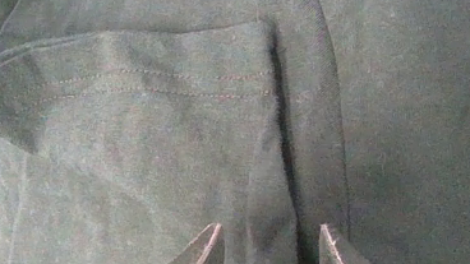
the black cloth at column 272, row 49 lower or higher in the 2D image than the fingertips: Higher.
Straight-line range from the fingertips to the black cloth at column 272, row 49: 61 mm.
